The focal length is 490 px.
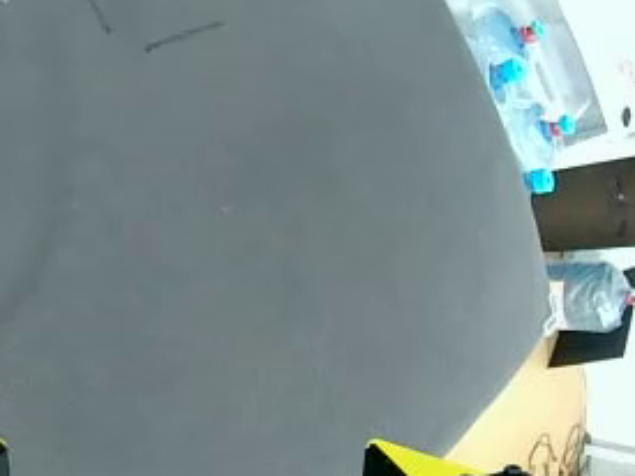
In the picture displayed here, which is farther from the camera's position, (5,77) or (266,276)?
(266,276)

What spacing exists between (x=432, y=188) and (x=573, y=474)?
241.6cm

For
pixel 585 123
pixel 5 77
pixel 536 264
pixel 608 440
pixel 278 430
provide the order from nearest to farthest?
1. pixel 5 77
2. pixel 278 430
3. pixel 536 264
4. pixel 585 123
5. pixel 608 440

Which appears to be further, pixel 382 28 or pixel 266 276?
pixel 382 28

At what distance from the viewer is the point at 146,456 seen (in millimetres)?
241

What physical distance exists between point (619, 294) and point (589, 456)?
3.836 ft

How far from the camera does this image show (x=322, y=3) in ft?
1.124

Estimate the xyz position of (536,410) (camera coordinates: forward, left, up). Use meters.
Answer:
(1.765, -0.926, -0.658)

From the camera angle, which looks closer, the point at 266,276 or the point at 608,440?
the point at 266,276

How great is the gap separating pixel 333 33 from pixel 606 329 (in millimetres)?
1681

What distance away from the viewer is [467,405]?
0.399 m

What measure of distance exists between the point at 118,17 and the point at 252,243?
16.0 cm

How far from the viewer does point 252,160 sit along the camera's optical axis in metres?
0.295

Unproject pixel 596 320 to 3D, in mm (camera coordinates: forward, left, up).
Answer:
(1555, -1035, -263)

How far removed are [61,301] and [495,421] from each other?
1.689m

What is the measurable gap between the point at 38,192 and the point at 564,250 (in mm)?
1806

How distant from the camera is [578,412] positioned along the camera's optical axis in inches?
79.49

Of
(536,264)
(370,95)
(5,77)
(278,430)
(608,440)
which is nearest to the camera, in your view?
(5,77)

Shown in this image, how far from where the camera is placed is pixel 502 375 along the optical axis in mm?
432

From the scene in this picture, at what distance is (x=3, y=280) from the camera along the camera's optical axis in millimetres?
207

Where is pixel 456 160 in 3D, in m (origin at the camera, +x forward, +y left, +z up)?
(0.409, -0.121, 0.067)

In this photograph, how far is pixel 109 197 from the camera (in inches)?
9.57

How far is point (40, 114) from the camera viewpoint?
0.735ft
